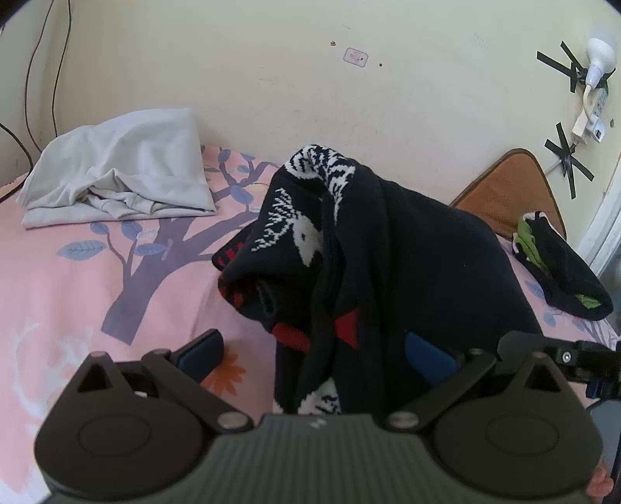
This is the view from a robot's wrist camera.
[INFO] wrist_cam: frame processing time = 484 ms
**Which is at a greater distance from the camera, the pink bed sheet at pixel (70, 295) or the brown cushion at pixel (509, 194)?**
The brown cushion.

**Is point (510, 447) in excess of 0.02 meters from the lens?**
Yes.

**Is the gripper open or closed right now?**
The gripper is open, with its two fingers apart.

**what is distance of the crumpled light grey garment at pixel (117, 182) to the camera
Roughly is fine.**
0.22 meters.

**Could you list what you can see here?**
I can see a dark patterned cloth, a folded white cloth, a pink printed sheet, a brown padded item, a black and green cloth, and a white bulb and cable taped to the wall.

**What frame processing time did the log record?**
484 ms

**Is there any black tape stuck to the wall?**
Yes, there are strips of black tape on the wall at the right.

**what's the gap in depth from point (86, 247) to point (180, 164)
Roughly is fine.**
0.12 meters.

